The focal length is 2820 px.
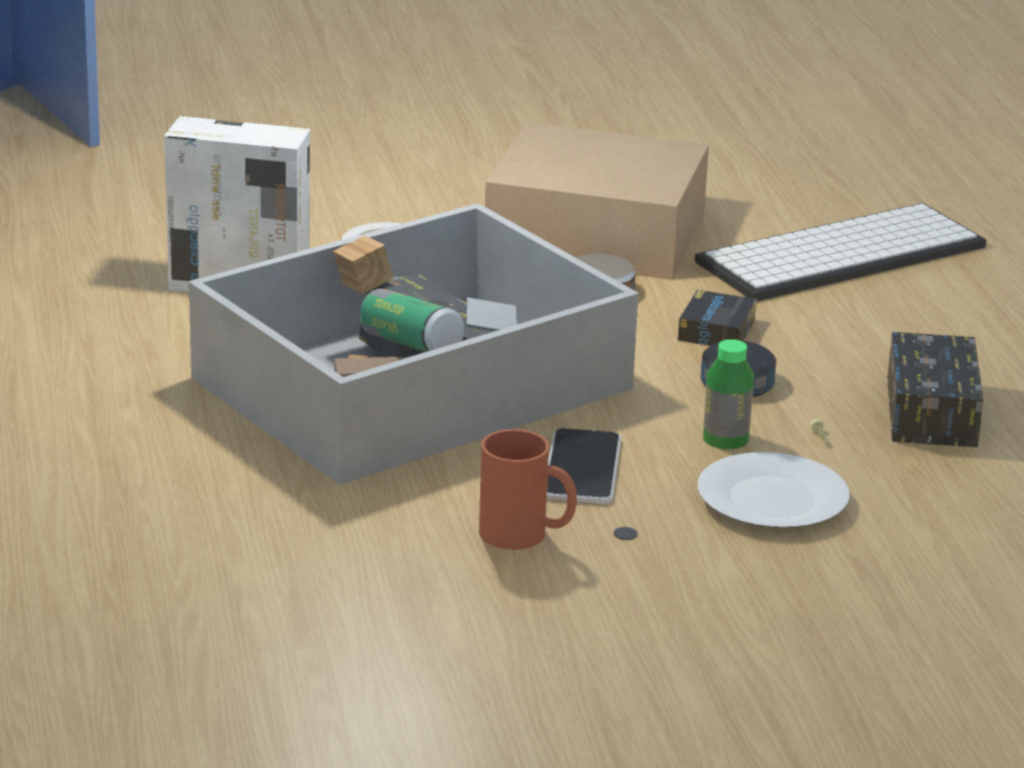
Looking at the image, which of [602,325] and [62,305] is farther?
[62,305]

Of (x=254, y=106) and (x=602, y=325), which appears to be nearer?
(x=602, y=325)

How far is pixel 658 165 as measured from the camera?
3.527 m

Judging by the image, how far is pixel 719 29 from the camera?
4.271 metres

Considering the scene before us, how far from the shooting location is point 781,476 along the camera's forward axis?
9.883 ft

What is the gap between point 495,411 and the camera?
3.074 meters

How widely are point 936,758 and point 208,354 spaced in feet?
3.276

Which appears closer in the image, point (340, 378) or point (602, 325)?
point (340, 378)

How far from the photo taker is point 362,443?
9.748 ft

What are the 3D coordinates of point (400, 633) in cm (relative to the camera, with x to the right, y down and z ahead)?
(-10.7, 24.0, 271.7)

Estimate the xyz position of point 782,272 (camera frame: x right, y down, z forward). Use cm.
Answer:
(33.1, -13.6, 345.0)

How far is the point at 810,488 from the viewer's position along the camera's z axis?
117.74 inches

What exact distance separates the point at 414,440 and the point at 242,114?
102.2 cm

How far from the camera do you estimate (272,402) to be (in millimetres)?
3047

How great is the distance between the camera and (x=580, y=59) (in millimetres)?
4137

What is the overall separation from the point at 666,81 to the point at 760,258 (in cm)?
65.3

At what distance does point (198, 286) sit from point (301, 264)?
14.1 centimetres
